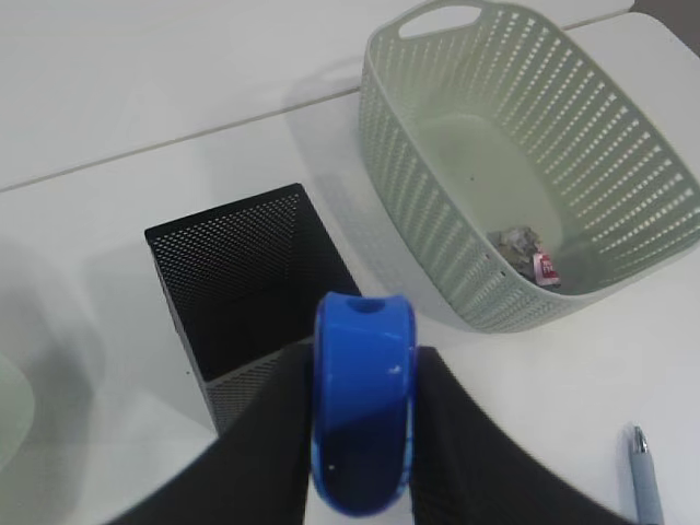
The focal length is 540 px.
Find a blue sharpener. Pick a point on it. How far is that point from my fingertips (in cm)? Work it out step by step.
Where the fingertips would meet: pixel (360, 386), depth ≈ 12.0 cm
Blue sharpener: pixel (361, 410), depth ≈ 9.6 cm
Forward = object depth - fingertip depth = 9.6 - 12.0 = -2.4 cm
Right of the fingertips ≈ 0.0 cm
Down from the fingertips ≈ -0.2 cm
Distance = √(forward² + right² + down²) = √((-2.4)² + 0.0² + (-0.2)²) = 2.4 cm
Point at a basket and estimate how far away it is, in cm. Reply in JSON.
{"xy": [525, 164], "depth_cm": 43.2}
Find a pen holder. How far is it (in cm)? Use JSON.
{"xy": [235, 275], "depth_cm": 29.2}
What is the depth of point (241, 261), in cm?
28.4
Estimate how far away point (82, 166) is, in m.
0.359
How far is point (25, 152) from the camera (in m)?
0.357
